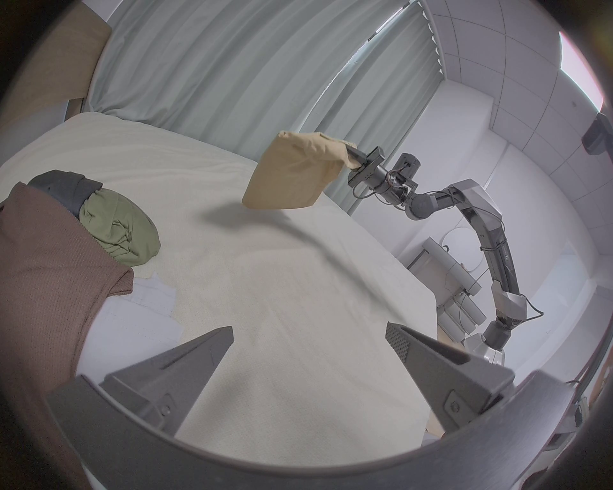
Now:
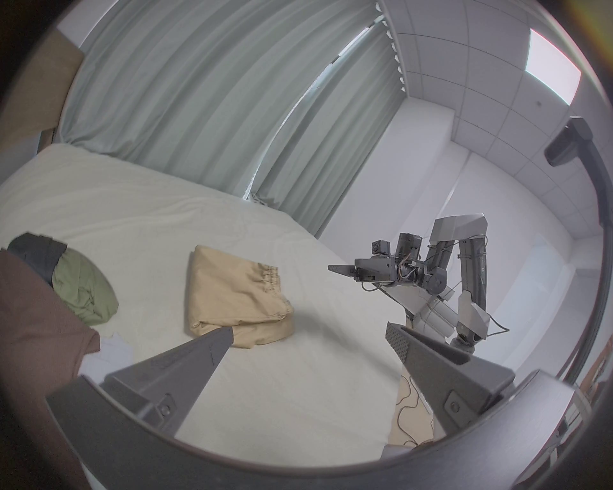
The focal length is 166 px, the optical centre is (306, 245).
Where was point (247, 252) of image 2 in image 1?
[291, 215]
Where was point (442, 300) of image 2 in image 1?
[467, 294]
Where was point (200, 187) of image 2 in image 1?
[236, 156]
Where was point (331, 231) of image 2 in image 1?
[362, 212]
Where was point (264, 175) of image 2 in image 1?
hidden
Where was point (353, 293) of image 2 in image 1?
[391, 270]
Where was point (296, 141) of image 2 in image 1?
[334, 115]
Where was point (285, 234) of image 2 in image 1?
[322, 206]
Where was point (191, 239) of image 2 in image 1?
[236, 196]
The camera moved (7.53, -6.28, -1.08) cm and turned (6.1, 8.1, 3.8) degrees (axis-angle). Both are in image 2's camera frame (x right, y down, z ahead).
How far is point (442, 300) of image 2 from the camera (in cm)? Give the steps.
In image 1: (467, 294)
Lens distortion: too large to triangulate
Estimated depth ~ 177.8 cm
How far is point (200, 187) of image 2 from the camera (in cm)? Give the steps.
In image 1: (236, 156)
Lens distortion: too large to triangulate
Estimated depth ~ 94.3 cm
